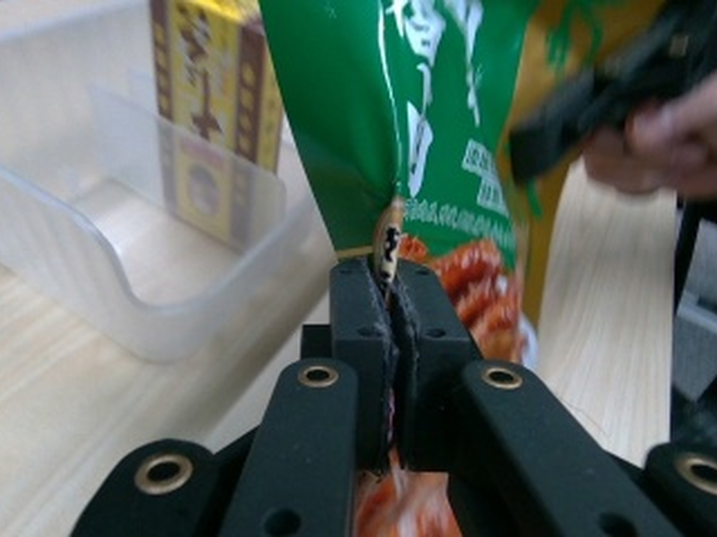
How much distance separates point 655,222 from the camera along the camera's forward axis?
1.299 ft

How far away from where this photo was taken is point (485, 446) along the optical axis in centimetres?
6.3

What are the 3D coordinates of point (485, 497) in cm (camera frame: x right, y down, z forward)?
(1.7, 3.2, 6.8)

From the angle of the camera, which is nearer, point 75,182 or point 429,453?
point 429,453

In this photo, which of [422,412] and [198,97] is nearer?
[422,412]

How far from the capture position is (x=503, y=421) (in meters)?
0.063

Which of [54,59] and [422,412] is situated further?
[54,59]

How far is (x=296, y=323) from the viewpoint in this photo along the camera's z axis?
249mm

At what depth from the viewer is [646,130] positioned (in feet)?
0.604

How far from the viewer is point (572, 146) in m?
0.177

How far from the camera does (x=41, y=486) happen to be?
17.3 cm

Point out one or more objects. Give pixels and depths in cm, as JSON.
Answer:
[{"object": "green wrapper", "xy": [388, 258], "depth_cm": 9.7}]

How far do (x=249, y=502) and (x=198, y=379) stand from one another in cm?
18.0

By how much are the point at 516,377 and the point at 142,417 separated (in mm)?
176

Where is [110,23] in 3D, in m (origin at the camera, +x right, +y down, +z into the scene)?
(-0.132, -0.131, 0.251)

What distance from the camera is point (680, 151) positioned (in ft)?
0.679

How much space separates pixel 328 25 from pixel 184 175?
17.9 cm

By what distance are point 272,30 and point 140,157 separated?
0.643ft
